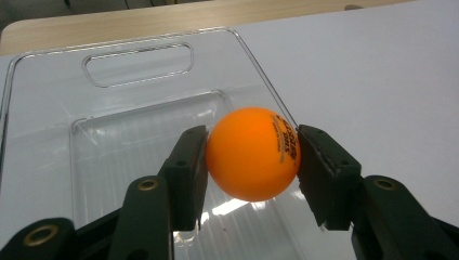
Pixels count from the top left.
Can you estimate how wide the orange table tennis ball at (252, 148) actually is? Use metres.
The orange table tennis ball at (252, 148): about 0.033 m.
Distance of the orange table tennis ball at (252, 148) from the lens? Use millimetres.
It's about 74 mm away.
